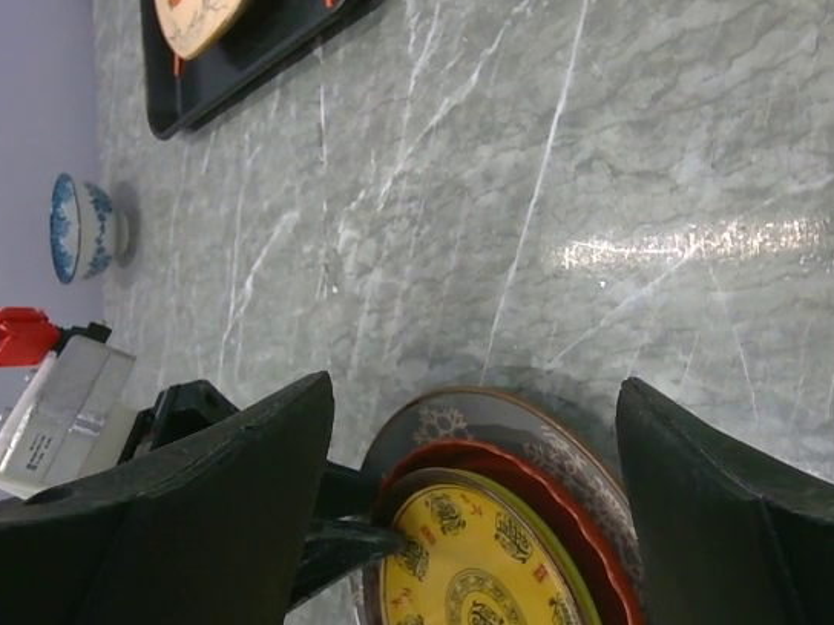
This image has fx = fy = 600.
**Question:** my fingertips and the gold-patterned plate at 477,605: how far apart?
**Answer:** about 17.7 cm

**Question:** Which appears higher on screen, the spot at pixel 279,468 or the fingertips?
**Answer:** the fingertips

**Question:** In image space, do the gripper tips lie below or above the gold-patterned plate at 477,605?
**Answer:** above

